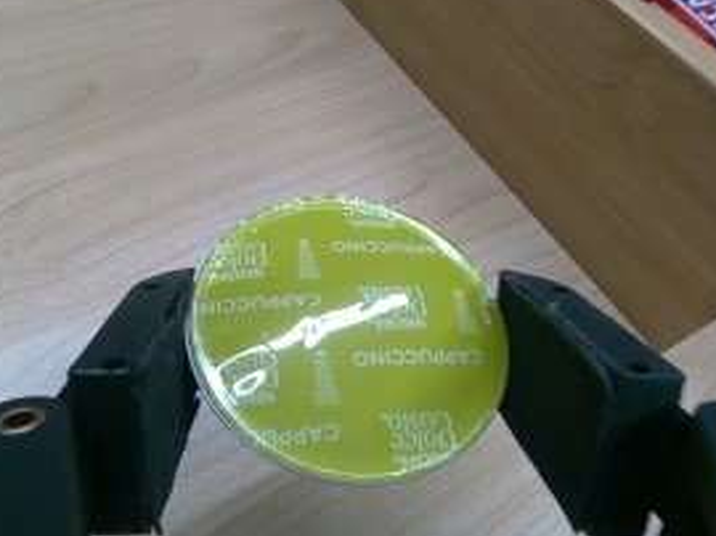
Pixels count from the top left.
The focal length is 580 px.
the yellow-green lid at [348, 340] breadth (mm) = 46
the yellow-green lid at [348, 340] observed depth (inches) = 3.1
